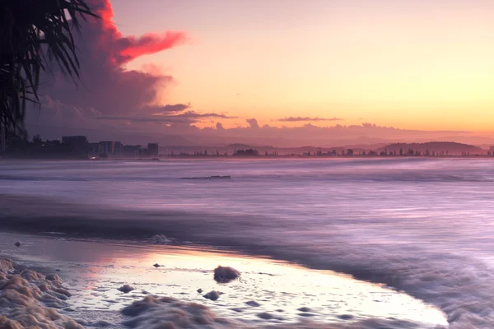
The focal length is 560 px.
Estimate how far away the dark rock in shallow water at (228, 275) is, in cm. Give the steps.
Edges: (213, 273), (240, 275)
Real size ≈ 37.6 cm
Apparent size = √((240 − 213)² + (275 − 273)²) = 27 px
Depth = focal length × real size ÷ apparent size = 560 × 37.6 ÷ 27 = 779.9 cm
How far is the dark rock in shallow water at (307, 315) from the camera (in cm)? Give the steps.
Edges: (298, 314), (315, 315)
Real size ≈ 17.8 cm
Apparent size = √((315 − 298)² + (315 − 314)²) = 17 px
Depth = focal length × real size ÷ apparent size = 560 × 17.8 ÷ 17 = 586.4 cm
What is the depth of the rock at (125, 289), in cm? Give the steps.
Edges: (117, 289), (134, 288)
Real size ≈ 19.3 cm
Apparent size = √((134 − 117)² + (289 − 288)²) = 17 px
Depth = focal length × real size ÷ apparent size = 560 × 19.3 ÷ 17 = 635.8 cm
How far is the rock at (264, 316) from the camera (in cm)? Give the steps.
Edges: (256, 314), (273, 317)
Real size ≈ 16.7 cm
Apparent size = √((273 − 256)² + (317 − 314)²) = 17 px
Depth = focal length × real size ÷ apparent size = 560 × 16.7 ÷ 17 = 550.1 cm
